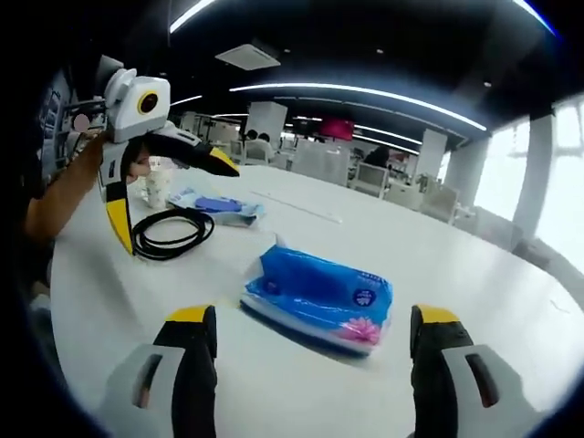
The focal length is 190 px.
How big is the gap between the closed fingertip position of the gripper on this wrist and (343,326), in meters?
0.039

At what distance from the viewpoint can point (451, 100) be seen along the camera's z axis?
8.036 ft

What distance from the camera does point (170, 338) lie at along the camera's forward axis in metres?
0.059

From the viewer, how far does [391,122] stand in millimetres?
4637

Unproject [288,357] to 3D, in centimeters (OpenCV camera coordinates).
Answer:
(-1.9, 11.6, 13.7)

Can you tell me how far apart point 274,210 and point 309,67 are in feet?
12.634

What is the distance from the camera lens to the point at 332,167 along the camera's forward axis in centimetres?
154.7

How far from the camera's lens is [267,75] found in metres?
3.376

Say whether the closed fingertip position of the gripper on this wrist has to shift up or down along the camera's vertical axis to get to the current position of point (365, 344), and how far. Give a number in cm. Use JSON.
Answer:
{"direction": "down", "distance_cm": 4.7}

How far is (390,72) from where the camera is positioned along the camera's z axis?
2448mm

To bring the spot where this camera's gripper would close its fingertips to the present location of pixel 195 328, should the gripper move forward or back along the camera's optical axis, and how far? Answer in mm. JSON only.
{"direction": "back", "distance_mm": 54}

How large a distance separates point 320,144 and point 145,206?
1413 millimetres

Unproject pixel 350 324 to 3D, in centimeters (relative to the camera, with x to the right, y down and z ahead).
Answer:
(3.4, 8.6, 14.5)

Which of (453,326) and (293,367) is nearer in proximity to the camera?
(453,326)

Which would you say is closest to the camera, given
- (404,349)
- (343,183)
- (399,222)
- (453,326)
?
(453,326)

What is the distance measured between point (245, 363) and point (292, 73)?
452.2 centimetres

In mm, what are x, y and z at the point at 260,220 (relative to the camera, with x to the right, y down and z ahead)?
(-104, -4, 396)

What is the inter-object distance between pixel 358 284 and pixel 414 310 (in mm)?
72

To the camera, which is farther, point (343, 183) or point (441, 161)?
point (441, 161)

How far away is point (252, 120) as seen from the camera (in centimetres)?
451.1

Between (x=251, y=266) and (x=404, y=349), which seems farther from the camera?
(x=251, y=266)

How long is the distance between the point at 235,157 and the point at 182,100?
10.605 ft

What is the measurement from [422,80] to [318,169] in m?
2.907

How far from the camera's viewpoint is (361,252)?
35.8cm

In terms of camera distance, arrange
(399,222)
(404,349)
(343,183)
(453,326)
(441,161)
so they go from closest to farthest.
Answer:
(453,326)
(404,349)
(399,222)
(343,183)
(441,161)

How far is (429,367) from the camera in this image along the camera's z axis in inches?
1.92

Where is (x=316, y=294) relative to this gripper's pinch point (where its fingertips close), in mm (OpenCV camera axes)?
(-6, 10, 40)
